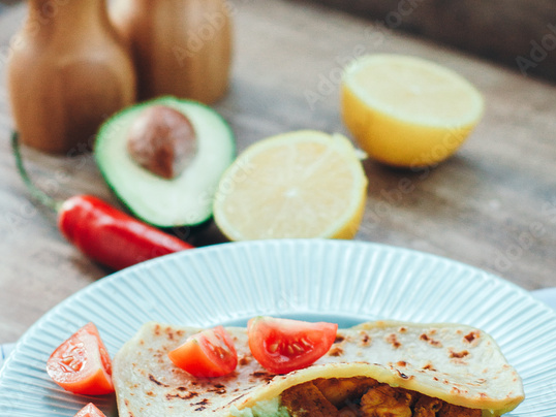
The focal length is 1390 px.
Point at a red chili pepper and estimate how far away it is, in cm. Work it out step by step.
Pixel: (102, 226)
Edges: (18, 168), (158, 257)
Span in pixels = sqrt((158 - 18)^2 + (257 - 168)^2) = 166 px
Real span: about 8.1 cm
Distance = focal length * real span / span in pixels = 1390 * 8.1 / 166 = 67.8 cm
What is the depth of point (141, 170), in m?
0.708
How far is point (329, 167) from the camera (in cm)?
68.9
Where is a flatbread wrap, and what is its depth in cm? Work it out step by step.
Pixel: (330, 380)
Edges: (116, 392), (522, 389)
Span in pixels = sqrt((522 - 116)^2 + (392 - 389)^2) = 406 px
Real span: about 16.4 cm
Distance = focal length * real span / span in pixels = 1390 * 16.4 / 406 = 56.1 cm
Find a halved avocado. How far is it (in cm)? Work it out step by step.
Pixel: (160, 189)
Edges: (99, 168), (230, 162)
Span in pixels = sqrt((230 - 99)^2 + (168 - 162)^2) = 131 px
Real span: about 6.7 cm
Distance = focal length * real span / span in pixels = 1390 * 6.7 / 131 = 71.1 cm
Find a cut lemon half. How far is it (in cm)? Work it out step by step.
Pixel: (292, 189)
Edges: (213, 204), (365, 174)
Span in pixels = sqrt((365 - 213)^2 + (204 - 174)^2) = 155 px
Real span: about 7.6 cm
Distance = focal length * real span / span in pixels = 1390 * 7.6 / 155 = 68.2 cm
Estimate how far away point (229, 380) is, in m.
0.571
